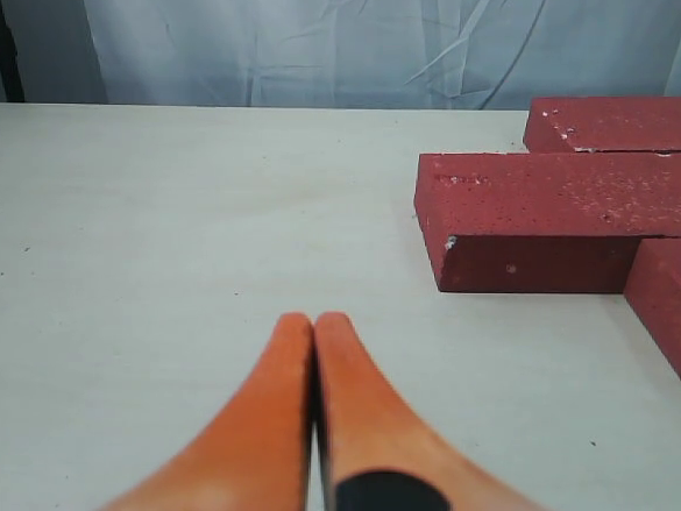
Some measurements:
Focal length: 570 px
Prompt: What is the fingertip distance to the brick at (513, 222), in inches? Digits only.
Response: 11.8

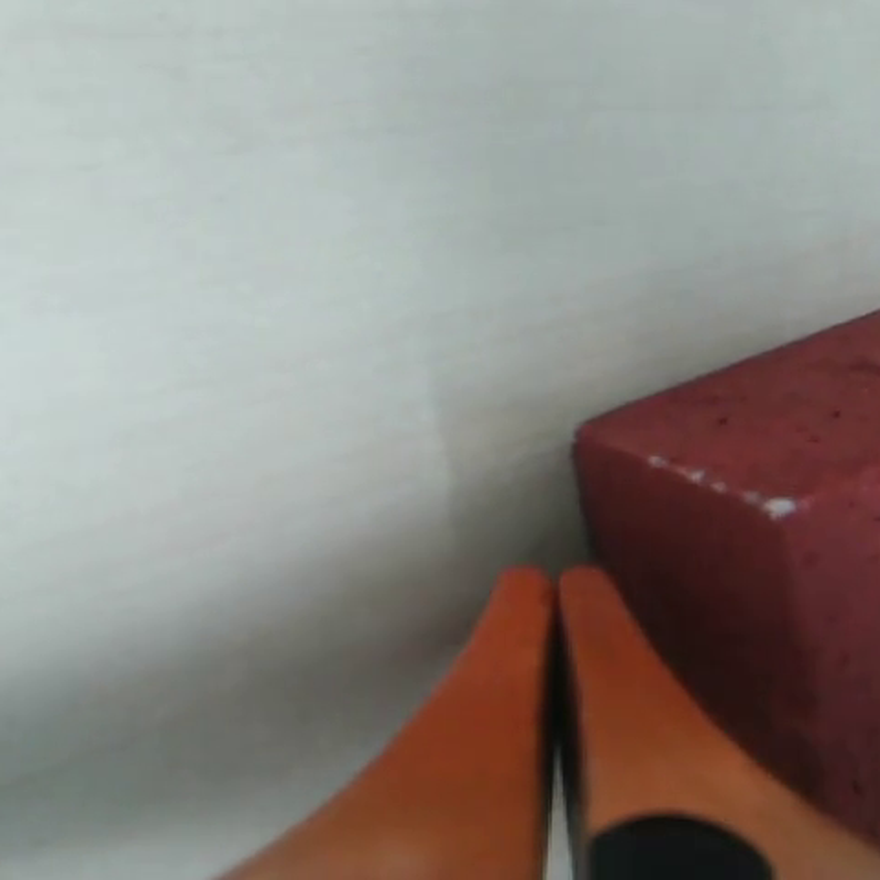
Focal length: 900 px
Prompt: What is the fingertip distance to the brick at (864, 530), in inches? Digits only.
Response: 1.7

